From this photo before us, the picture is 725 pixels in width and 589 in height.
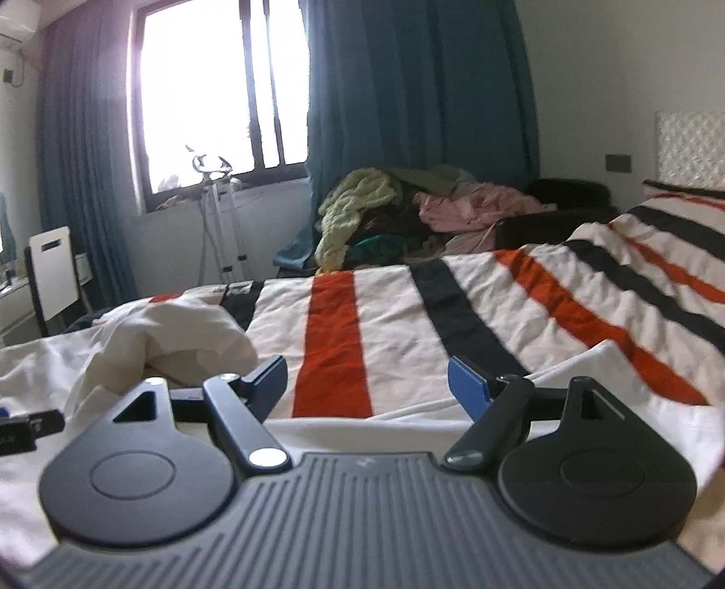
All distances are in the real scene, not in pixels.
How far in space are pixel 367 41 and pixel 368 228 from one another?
1.10 meters

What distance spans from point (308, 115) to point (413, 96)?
1.930 feet

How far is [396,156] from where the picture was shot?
1.74 metres

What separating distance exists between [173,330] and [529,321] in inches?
20.65

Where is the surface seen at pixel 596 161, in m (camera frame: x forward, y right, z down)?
(1.388, 1.185, -0.637)

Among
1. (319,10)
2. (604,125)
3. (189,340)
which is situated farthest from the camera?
(319,10)

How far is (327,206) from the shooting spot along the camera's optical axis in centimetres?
160.7

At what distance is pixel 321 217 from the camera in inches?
65.82

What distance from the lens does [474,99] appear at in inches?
67.26

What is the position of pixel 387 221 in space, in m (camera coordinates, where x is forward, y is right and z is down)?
(1.431, 0.077, -0.264)

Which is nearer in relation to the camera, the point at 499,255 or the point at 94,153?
the point at 499,255

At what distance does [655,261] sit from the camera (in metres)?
0.60

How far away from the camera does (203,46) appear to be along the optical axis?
1.53 meters

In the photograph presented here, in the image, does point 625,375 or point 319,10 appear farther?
point 319,10

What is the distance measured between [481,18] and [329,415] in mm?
2266

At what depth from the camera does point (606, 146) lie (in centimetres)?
128.0

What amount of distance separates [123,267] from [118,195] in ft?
1.42

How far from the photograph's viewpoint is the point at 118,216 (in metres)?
1.58

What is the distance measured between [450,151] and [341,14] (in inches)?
40.57

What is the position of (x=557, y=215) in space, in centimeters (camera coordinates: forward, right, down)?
(118.0, 74.9, -27.0)

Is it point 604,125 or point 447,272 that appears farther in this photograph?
point 604,125

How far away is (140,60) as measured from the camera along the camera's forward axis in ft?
4.65

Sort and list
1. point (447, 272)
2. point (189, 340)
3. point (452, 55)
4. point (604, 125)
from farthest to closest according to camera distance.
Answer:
point (452, 55), point (604, 125), point (447, 272), point (189, 340)
